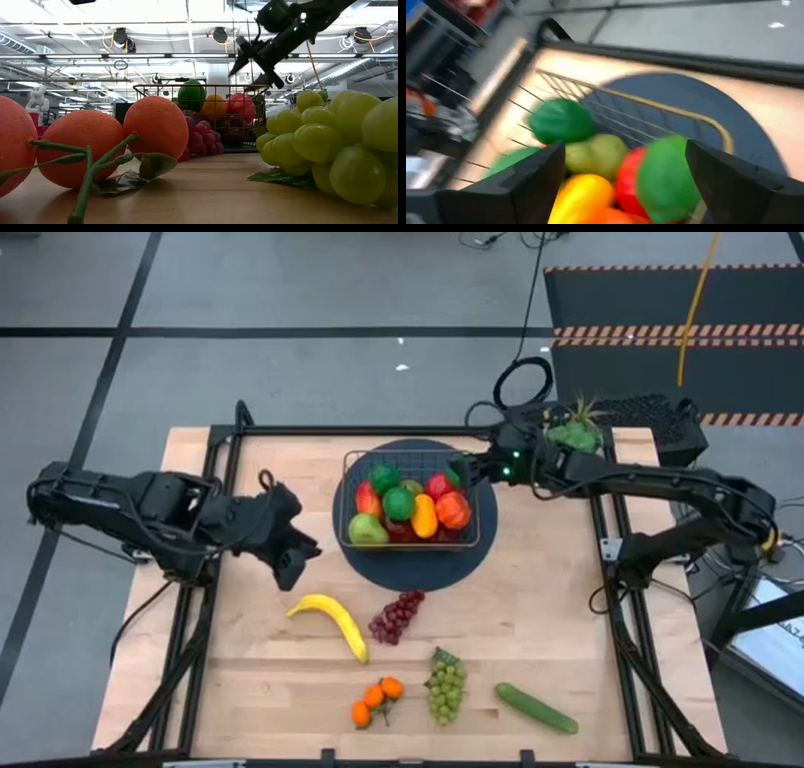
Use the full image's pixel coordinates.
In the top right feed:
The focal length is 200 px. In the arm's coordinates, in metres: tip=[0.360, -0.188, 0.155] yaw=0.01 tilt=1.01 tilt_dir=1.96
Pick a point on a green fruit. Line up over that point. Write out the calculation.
Green fruit: at (670, 179)
Spot straight below the gripper: (657, 171)
Offset right in the picture: about 0.009 m
Offset up in the picture: about -0.007 m
Picture right, in the arm's axes = (cos(yaw), sin(yaw)) = (cos(0.01), sin(0.01)) = (1.000, 0.010)
Picture up, in the arm's axes = (-sin(yaw), cos(yaw)) = (-0.010, 1.000)
Move = offset right * picture right + offset up * picture up = 0.009 * (1.000, 0.010) + (-0.007) * (-0.010, 1.000) = (0.009, -0.007) m
Target = tip + move = (0.360, -0.188) + (0.009, -0.007) = (0.369, -0.195) m
Distance to move = sqrt(0.009^2 + (-0.007)^2) = 0.011 m
Lined up already (within 0.02 m)? 0.011 < 0.02, so yes
